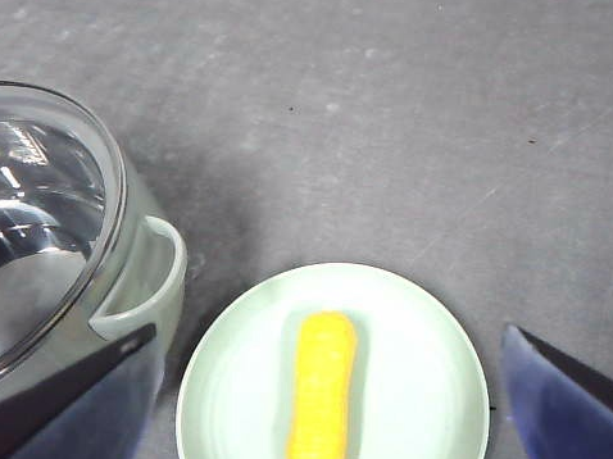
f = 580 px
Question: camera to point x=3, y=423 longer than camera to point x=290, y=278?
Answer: no

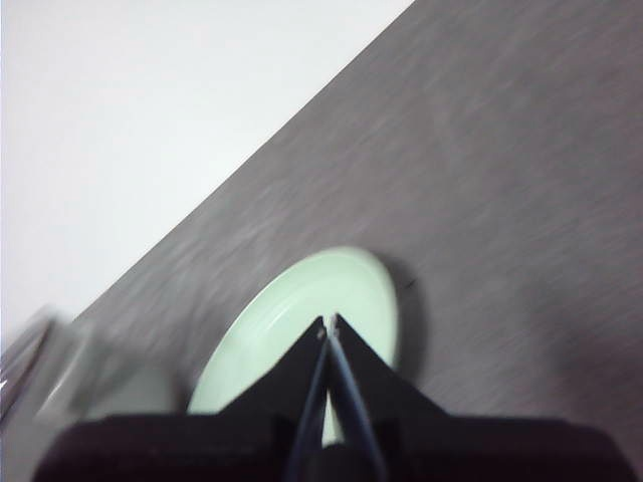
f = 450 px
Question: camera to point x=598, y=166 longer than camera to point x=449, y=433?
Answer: yes

